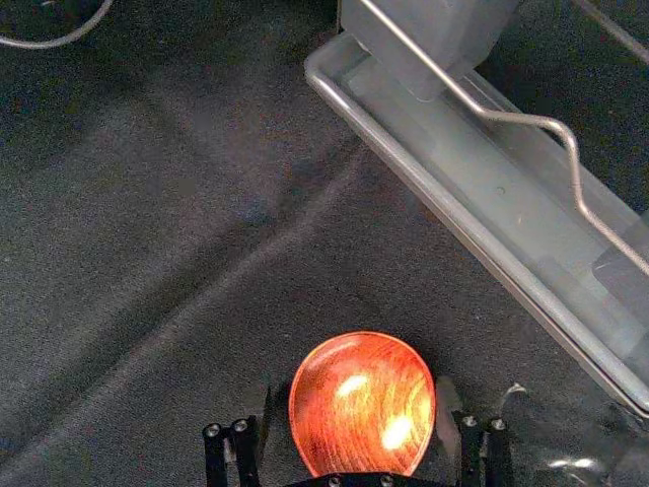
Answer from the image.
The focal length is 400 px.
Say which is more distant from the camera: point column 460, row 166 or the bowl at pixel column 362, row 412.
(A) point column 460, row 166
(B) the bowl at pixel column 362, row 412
A

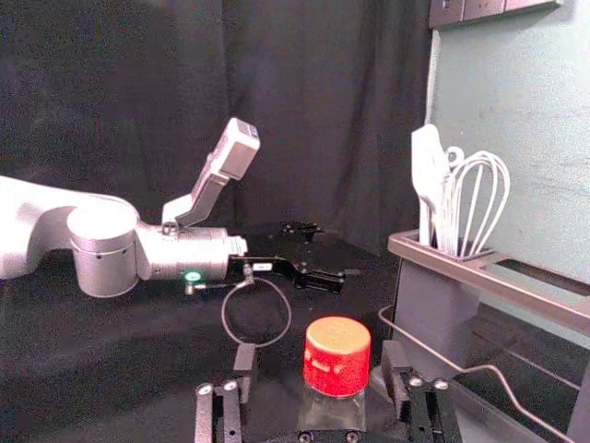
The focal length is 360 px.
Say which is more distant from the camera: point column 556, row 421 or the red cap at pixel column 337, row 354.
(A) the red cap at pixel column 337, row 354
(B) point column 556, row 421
B

